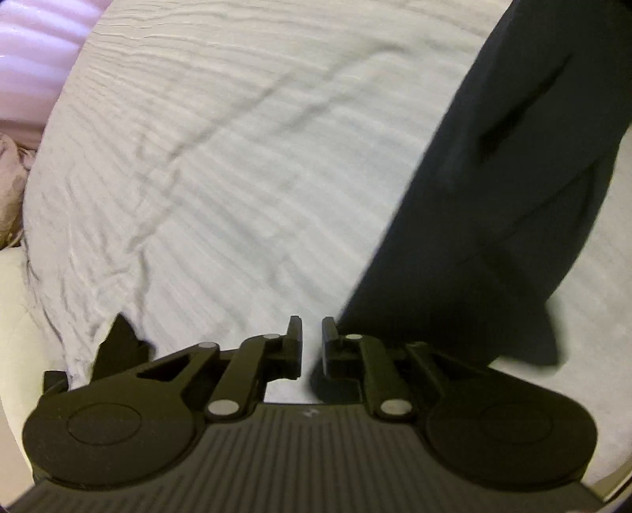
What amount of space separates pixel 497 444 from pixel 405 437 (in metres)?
0.02

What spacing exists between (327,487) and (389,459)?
1.4 centimetres

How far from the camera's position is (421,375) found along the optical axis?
0.248 feet

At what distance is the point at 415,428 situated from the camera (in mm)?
54

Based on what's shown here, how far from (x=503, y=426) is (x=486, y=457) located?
11 mm

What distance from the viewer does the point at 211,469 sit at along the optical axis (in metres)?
0.04

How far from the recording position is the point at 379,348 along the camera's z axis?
93mm

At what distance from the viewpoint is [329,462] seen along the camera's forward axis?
46mm

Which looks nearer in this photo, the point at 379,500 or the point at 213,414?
the point at 379,500

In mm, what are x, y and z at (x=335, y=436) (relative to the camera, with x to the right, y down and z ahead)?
(5, 38, 54)

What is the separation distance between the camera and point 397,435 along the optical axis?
0.05m

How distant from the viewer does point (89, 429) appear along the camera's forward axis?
0.04m

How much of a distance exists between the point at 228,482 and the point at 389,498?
2.9 centimetres

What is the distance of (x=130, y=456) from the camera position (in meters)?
0.04

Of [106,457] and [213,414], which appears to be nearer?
[106,457]

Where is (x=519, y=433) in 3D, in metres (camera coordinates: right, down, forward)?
(0.047, 0.040, 0.044)

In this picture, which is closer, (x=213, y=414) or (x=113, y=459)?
(x=113, y=459)

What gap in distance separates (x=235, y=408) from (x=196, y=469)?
20 mm

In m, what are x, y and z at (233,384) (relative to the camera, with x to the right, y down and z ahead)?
(-0.021, 0.034, 0.071)

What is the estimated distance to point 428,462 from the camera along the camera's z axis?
4.4 centimetres

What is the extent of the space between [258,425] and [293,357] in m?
0.04
